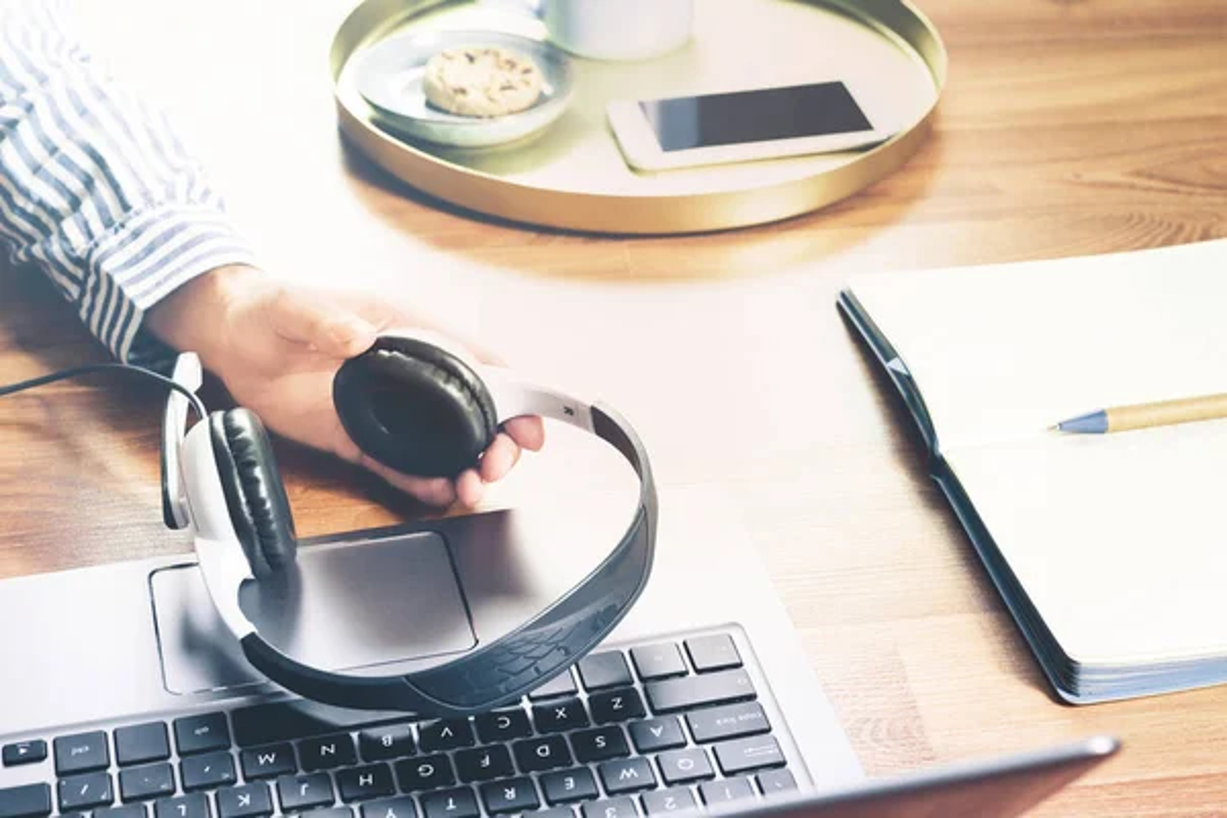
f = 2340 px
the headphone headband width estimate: 6 inches
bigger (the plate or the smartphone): the smartphone
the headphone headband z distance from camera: 30 inches
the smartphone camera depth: 43 inches
